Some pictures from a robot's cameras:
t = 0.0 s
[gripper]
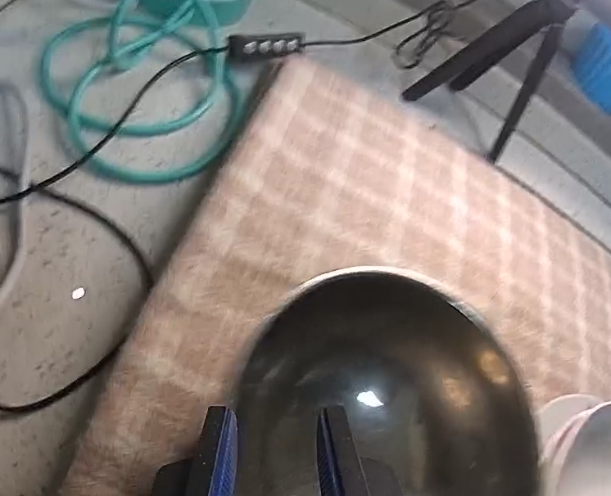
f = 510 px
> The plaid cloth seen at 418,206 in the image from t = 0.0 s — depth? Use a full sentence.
The estimated depth of the plaid cloth seen at 418,206 in the image from t = 0.0 s from the camera is 34.4 cm.
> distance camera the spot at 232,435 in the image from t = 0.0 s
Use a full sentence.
The spot at 232,435 in the image from t = 0.0 s appears at a camera distance of 10.6 cm.
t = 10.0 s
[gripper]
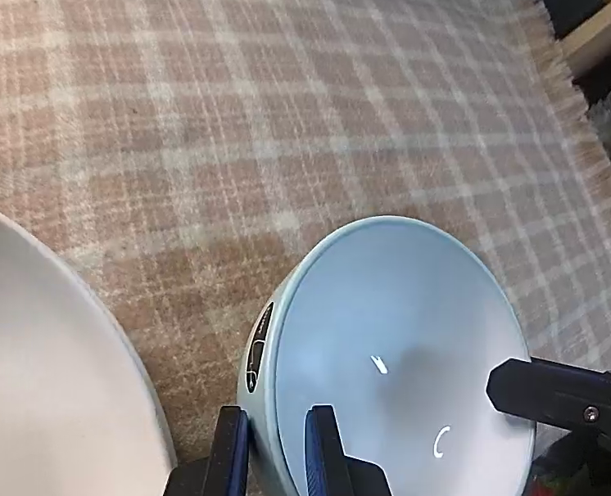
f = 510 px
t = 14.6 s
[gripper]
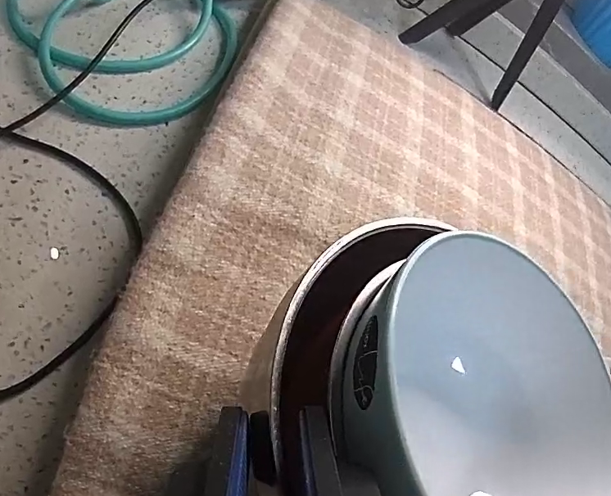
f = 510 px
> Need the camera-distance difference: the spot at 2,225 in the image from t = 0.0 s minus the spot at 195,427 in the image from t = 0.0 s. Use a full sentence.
With the spot at 195,427 in the image from t = 0.0 s set to zero depth, the spot at 2,225 in the image from t = 0.0 s sits at 3.3 cm.
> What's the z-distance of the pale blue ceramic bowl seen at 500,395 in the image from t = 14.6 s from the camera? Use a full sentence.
The camera sees the pale blue ceramic bowl seen at 500,395 in the image from t = 14.6 s at a depth of 14.9 cm.
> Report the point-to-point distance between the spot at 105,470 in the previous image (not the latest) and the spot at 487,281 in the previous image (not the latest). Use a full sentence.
distance from the spot at 105,470 in the previous image (not the latest) to the spot at 487,281 in the previous image (not the latest) is roughly 14.1 cm
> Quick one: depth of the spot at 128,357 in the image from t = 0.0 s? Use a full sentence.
From the lens, the spot at 128,357 in the image from t = 0.0 s is about 21.0 cm away.
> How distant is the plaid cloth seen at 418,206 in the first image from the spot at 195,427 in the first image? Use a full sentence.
A string stretched from the spot at 195,427 in the first image to the plaid cloth seen at 418,206 in the first image would measure 21.5 cm.
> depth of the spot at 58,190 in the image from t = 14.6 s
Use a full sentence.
From where the picture was taken, the spot at 58,190 in the image from t = 14.6 s is about 21.7 cm away.
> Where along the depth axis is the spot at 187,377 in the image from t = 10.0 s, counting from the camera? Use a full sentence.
The camera is separated from the spot at 187,377 in the image from t = 10.0 s by 18.9 cm.
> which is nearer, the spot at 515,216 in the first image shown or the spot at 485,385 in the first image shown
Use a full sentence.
In the comparison between the spot at 515,216 in the first image shown and the spot at 485,385 in the first image shown, the closer to the camera is the spot at 485,385 in the first image shown.
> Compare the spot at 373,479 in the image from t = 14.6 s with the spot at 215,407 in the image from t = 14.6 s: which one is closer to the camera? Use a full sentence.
Weighing the spot at 373,479 in the image from t = 14.6 s against the spot at 215,407 in the image from t = 14.6 s for camera distance, the nearer is the spot at 373,479 in the image from t = 14.6 s.
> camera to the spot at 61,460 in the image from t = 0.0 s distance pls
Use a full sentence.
The camera is separated from the spot at 61,460 in the image from t = 0.0 s by 20.0 cm.
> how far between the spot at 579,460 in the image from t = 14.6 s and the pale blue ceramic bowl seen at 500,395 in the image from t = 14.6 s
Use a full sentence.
The Euclidean distance from the spot at 579,460 in the image from t = 14.6 s to the pale blue ceramic bowl seen at 500,395 in the image from t = 14.6 s measures 3.7 cm.
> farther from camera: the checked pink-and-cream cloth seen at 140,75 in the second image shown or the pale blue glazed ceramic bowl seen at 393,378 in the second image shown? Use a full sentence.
Out of the checked pink-and-cream cloth seen at 140,75 in the second image shown and the pale blue glazed ceramic bowl seen at 393,378 in the second image shown, the one further from the camera is the checked pink-and-cream cloth.
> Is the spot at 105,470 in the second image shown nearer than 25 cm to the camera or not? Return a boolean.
true
